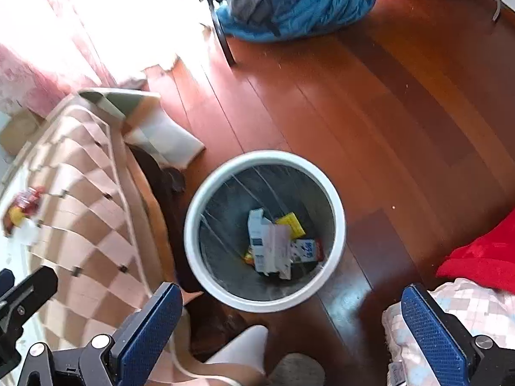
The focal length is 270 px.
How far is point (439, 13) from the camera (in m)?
0.819
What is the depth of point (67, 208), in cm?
26.6
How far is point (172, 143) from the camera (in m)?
0.670
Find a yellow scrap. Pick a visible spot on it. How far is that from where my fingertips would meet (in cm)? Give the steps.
Where the fingertips would meet: at (293, 282), depth ≈ 12.9 cm
Yellow scrap: at (291, 223), depth ≈ 58.1 cm
Forward = object depth − fingertip depth = 58.1 − 12.9 = 45.2 cm
Right of the fingertips ≈ 0.0 cm
Down from the fingertips ≈ -0.7 cm
Straight-line distance = √(forward² + right² + down²) = √(45.2² + 0.0² + (-0.7)²) = 45.2 cm
